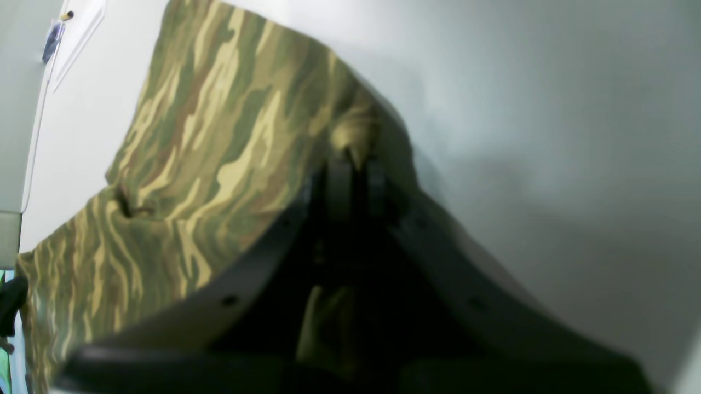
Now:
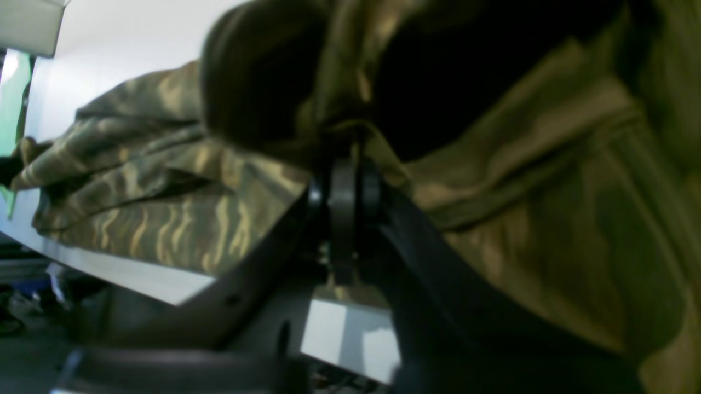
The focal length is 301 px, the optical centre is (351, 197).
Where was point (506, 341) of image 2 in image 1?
on the gripper
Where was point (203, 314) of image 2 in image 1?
on the gripper
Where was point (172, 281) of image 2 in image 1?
out of view
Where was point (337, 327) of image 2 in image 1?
out of view
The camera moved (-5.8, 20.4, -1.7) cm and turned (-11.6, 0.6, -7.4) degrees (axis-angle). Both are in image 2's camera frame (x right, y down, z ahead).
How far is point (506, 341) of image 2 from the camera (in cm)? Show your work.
Match in image 1: it moves with the camera, so can't triangulate
Depth by eye ≈ 4.9 cm
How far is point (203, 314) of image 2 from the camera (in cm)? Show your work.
Match in image 1: it moves with the camera, so can't triangulate
Depth by eye ≈ 5.5 cm
